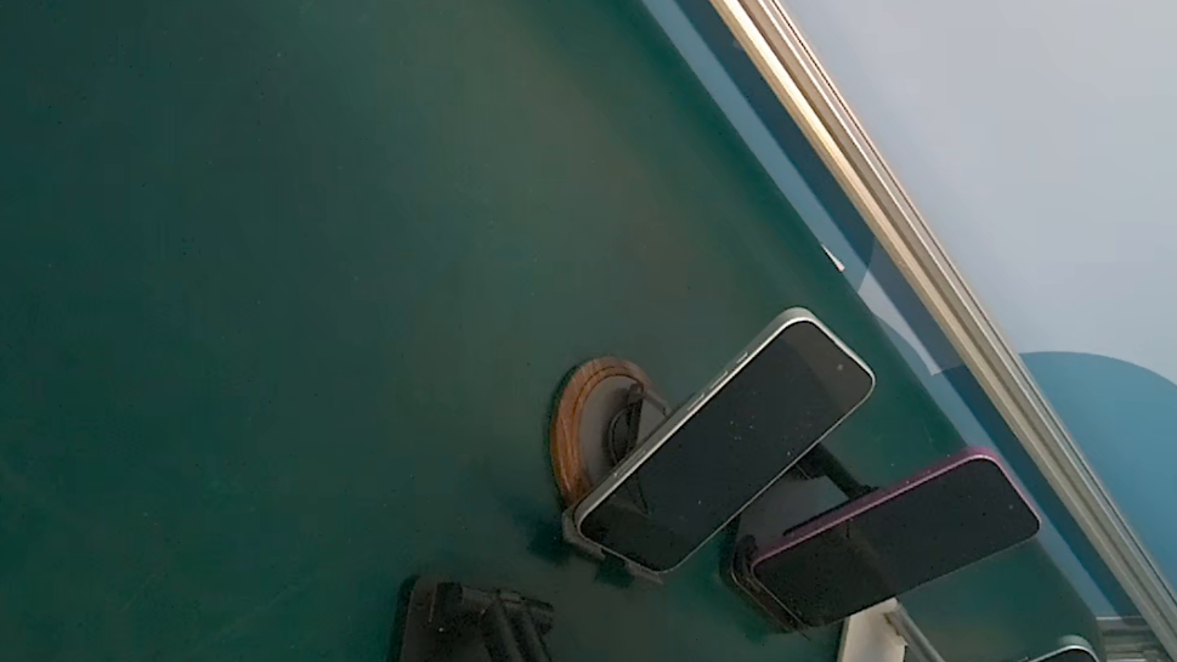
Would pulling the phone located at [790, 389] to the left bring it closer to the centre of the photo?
yes
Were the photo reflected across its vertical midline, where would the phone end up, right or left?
left
